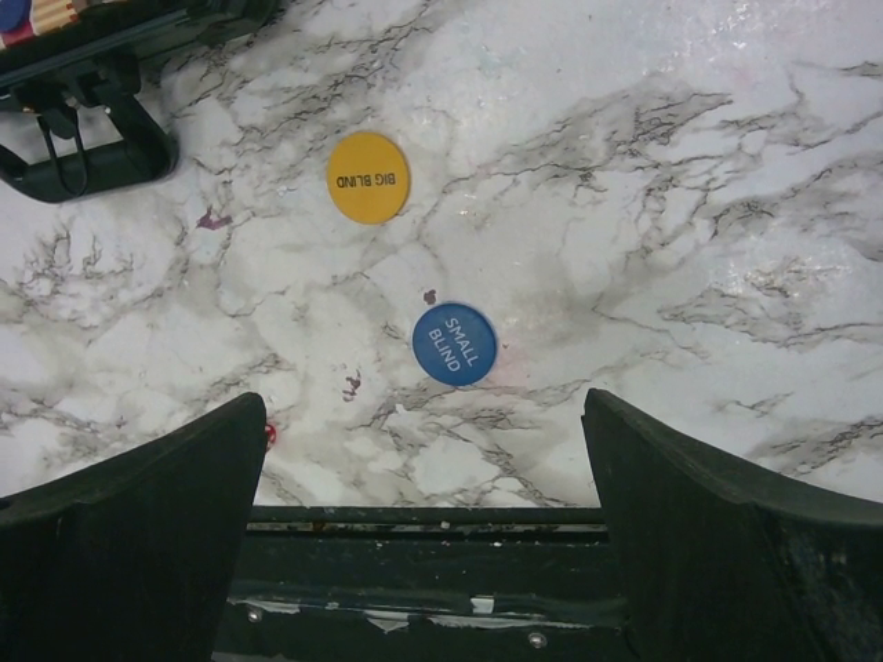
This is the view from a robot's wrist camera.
Input: Where's the yellow disc @ 369,178 relative to the claw, left or right? Answer in a sentence.
Output: Aligning the TCP with the yellow disc @ 369,178 requires a shift to the left.
Input: What's the fingertip-to-target distance if the target is the blue disc @ 455,338? Answer in a sentence.
Output: Distance from the claw tips to the blue disc @ 455,338 is estimated at 15.8 cm.
Input: How much more forward travel do the fingers need to be level with the yellow disc @ 369,178? Answer in a sentence.
Output: Projected onto the approach axis, the distance from the fingertips to the yellow disc @ 369,178 comes to 16.9 cm.
